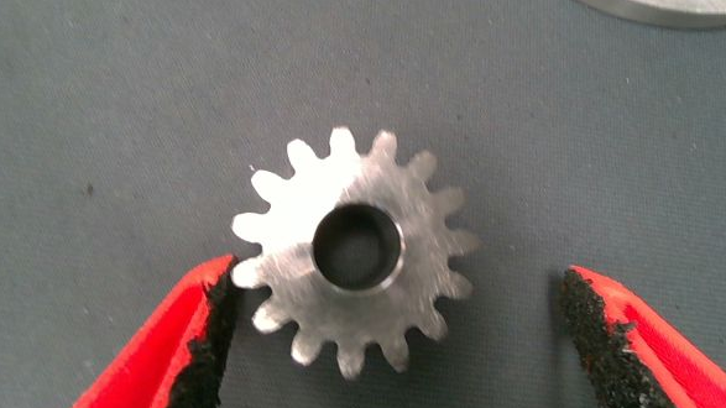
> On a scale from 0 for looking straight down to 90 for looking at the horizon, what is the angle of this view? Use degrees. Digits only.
9
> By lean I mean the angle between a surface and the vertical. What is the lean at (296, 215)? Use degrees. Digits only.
89
